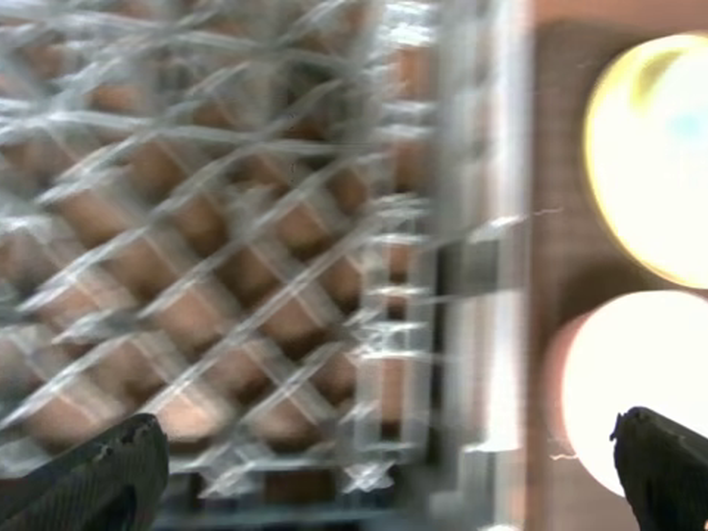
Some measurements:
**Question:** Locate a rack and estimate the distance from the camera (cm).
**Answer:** column 207, row 221, 28 centimetres

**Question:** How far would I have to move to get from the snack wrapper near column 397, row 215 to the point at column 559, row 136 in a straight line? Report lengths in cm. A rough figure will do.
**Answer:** Not in the image

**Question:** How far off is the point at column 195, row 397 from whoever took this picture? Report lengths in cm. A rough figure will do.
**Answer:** 27 centimetres

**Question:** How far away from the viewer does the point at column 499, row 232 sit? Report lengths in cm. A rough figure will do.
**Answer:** 21 centimetres

